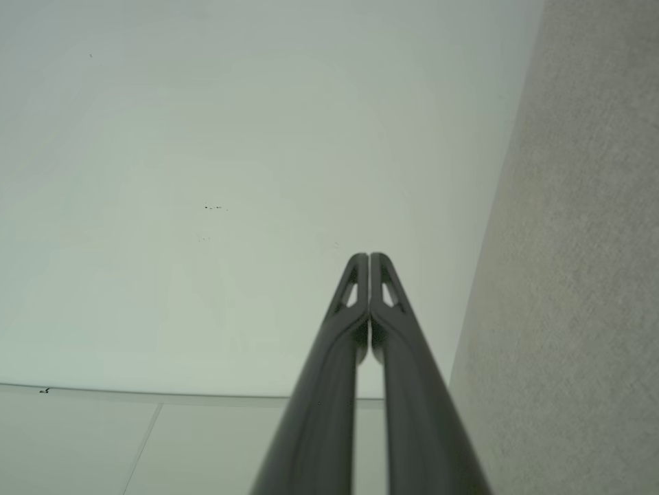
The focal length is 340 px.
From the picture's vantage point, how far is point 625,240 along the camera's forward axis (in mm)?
164

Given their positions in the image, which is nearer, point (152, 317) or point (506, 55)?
point (506, 55)

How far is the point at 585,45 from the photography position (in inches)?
7.80

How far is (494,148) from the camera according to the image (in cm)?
55.3

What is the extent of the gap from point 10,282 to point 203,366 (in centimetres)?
50.5

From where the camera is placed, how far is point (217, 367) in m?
0.995

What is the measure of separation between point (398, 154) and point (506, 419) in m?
0.437

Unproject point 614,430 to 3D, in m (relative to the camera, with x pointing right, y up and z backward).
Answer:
(0.165, -0.107, -0.173)

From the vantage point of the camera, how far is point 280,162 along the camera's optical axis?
633 mm

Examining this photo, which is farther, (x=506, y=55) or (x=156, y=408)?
(x=156, y=408)

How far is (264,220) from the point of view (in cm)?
71.7

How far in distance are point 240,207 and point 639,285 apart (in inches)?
25.84

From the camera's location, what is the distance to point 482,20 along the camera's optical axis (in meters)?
0.447

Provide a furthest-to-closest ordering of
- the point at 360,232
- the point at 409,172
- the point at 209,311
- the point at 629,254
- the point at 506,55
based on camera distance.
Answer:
the point at 209,311 → the point at 360,232 → the point at 409,172 → the point at 506,55 → the point at 629,254

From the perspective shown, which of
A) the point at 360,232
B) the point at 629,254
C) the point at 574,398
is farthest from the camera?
the point at 360,232

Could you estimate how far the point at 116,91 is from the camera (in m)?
0.596

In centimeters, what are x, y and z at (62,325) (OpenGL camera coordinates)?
(-71.0, -20.8, -94.5)

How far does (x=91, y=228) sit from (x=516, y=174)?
0.855m

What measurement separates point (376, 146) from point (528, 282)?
383mm

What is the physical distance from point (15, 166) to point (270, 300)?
1.929 ft

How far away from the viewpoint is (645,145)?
0.150 meters

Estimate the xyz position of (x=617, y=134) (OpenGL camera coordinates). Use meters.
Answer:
(0.163, 0.065, -0.169)

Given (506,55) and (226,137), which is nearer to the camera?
(506,55)
